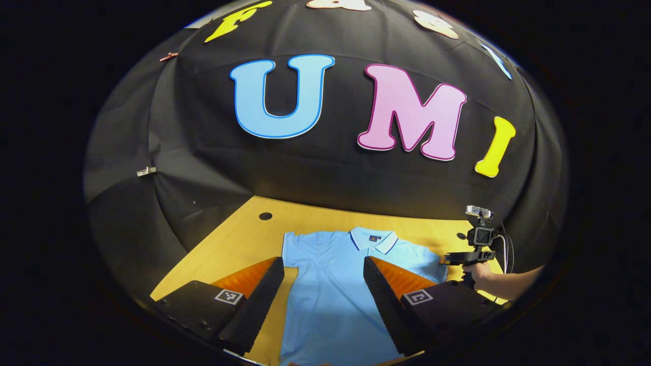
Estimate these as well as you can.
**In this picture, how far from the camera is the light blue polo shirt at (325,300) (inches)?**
11.7

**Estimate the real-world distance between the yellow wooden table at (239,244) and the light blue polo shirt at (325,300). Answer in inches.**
12.6

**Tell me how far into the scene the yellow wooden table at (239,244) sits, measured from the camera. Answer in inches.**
17.1

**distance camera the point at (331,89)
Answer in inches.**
14.9

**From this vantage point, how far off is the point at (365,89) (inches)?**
14.4

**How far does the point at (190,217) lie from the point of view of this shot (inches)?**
21.9

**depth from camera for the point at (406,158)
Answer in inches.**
18.3

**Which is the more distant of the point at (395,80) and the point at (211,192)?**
point at (211,192)

